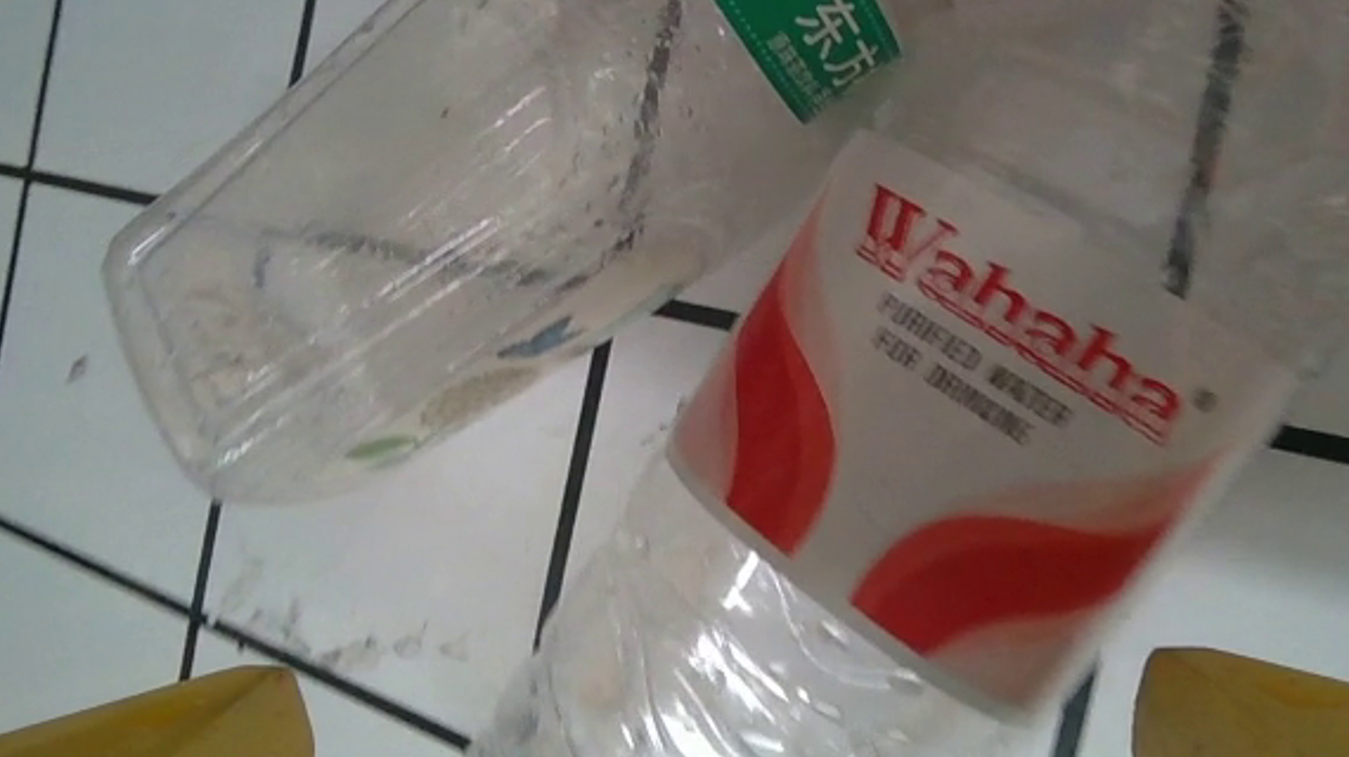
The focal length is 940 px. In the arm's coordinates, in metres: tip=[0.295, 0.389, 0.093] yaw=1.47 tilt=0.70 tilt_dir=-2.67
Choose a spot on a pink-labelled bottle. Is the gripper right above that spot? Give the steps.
Pink-labelled bottle: pixel (1092, 235)
Going straight down, the gripper lands at: (772, 677)
Error right in the image ≈ 0.036 m
Error up in the image ≈ 0.047 m
Image right, in the arm's axes = (cos(yaw), sin(yaw)) = (cos(1.47), sin(1.47)) = (0.101, 0.995)
Image up, in the arm's axes = (-sin(yaw), cos(yaw)) = (-0.995, 0.101)
Move = error right * image right + error up * image up = 0.036 * (0.101, 0.995) + 0.047 * (-0.995, 0.101) = (-0.043, 0.041) m
Goal = tip + move = (0.295, 0.389) + (-0.043, 0.041) = (0.252, 0.430) m
Length of the move = sqrt((-0.043)^2 + 0.041^2) = 0.059 m
Lined up (within 0.02 m)? 0.059 >= 0.02, so no
